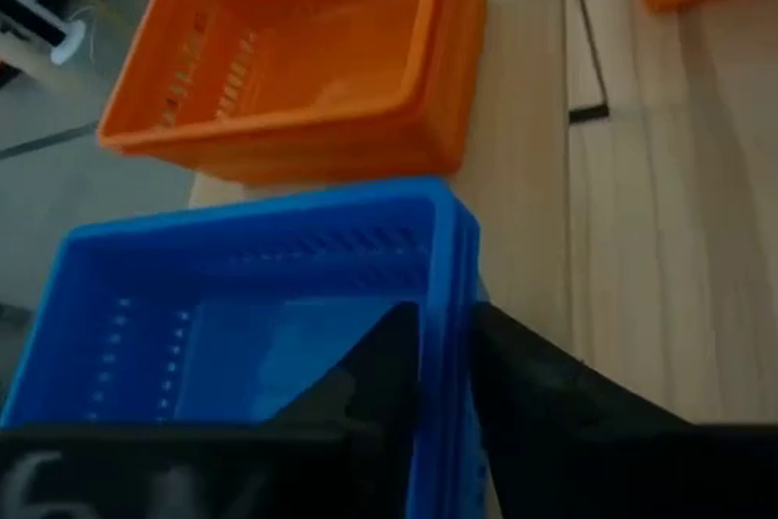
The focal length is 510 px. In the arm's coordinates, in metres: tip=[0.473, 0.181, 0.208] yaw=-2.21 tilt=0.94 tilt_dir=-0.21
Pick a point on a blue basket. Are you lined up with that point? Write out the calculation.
Blue basket: pixel (252, 307)
Where the gripper would land if lowered straight down: (451, 331)
Offset right in the picture ≈ -0.093 m
Offset up in the picture ≈ 0.032 m
Picture right, in the arm's axes = (cos(yaw), sin(yaw)) = (cos(-2.21), sin(-2.21)) = (-0.597, -0.803)
Picture up, in the arm's axes = (-sin(yaw), cos(yaw)) = (0.803, -0.597)
Move = offset right · picture right + offset up · picture up = -0.093 · (-0.597, -0.803) + 0.032 · (0.803, -0.597) = (0.081, 0.056) m
Goal = tip + move = (0.473, 0.181) + (0.081, 0.056) = (0.554, 0.237) m
Distance to move = √(0.081² + 0.056²) = 0.098 m
Lined up (within 0.02 m)? 0.098 ≥ 0.02, so no
